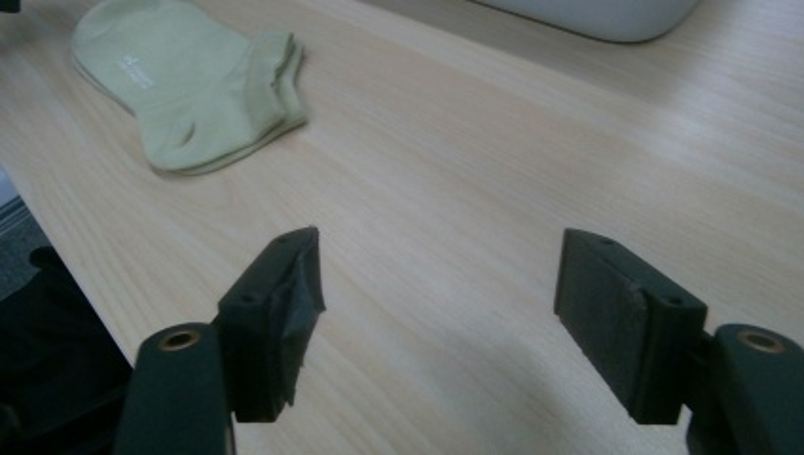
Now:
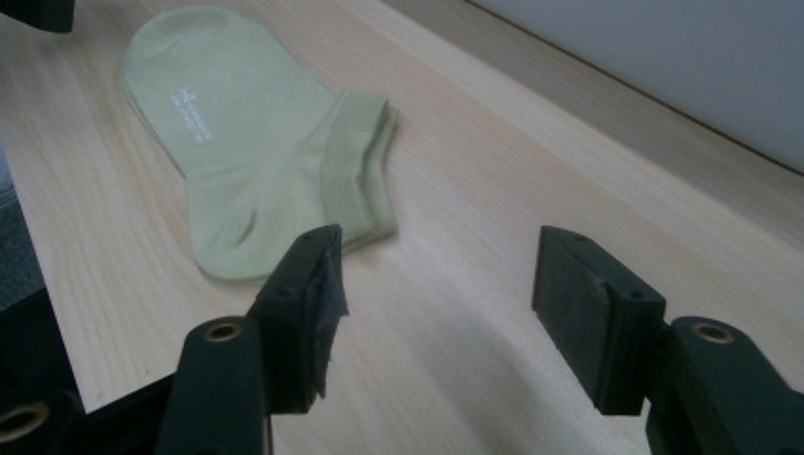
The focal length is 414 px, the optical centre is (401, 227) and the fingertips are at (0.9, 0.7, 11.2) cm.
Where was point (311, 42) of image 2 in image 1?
[231, 9]
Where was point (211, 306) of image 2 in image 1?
[166, 194]
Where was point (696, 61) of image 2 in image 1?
out of view
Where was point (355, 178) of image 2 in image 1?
[269, 85]
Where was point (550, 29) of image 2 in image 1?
out of view
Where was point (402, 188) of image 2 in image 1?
[311, 96]
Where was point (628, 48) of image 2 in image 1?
out of view
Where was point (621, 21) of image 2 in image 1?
out of view
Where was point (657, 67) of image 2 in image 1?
out of view
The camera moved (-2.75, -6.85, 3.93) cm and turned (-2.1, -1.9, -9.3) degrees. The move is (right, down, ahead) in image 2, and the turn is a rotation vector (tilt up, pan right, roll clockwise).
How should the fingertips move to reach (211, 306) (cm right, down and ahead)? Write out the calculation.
In image 1: (166, 194)
Lens distortion: small
With the camera's turn undone = (166, 194) rotated by (2.1, 1.9, 9.3) degrees = (192, 143)
Shift in y = 143 − 306 = -163 px
Pixels from centre = 143 − 227 = -84 px
Depth = (focal length × move down − pixels from centre × move ahead) ÷ shift = (414 × (-6.85) − (-84) × 3.93) ÷ (-163) = (-2835.9 − (-330.12)) ÷ (-163) = -2505.78 ÷ (-163) = 15.4 cm
Right of the camera = (x − centre x) × depth ÷ focal length = (211 − 401) × 15.4 ÷ 414 = -7.1 cm
Down from the camera = (y − centre y) × depth ÷ focal length = (306 − 227) × 15.4 ÷ 414 = 2.9 cm
Offset = (right, down, depth) − fingertips = (-7.1, 2.9, 15.4) − (0.9, 0.7, 11.2) = (-8.0, 2.2, 4.2) cm
Between the fingers? no
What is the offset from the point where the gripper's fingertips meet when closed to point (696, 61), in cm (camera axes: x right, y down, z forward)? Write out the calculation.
In image 1: out of view, so can't triangulate
Depth ≈ 15.3 cm
Right of the camera ≈ 11.1 cm
Down from the camera ≈ -6.2 cm
Offset = (right, down, depth) − fingertips = (11.1, -6.2, 15.3) − (0.9, 0.7, 11.2) = (10.2, -6.9, 4.1) cm
Between the fingers? no
